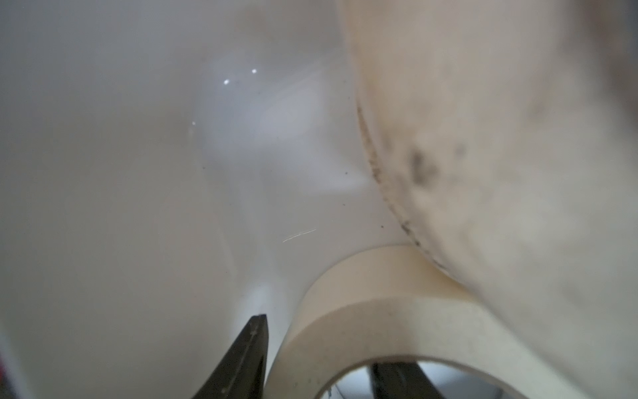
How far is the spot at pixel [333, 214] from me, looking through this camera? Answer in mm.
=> around 101 mm
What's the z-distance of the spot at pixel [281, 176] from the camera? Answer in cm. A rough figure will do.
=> around 10 cm
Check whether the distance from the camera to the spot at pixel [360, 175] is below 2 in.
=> no
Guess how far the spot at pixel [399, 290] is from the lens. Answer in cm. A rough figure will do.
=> around 7 cm
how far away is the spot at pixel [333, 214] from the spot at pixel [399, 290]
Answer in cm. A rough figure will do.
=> around 4 cm
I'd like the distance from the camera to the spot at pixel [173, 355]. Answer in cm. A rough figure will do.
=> around 14 cm
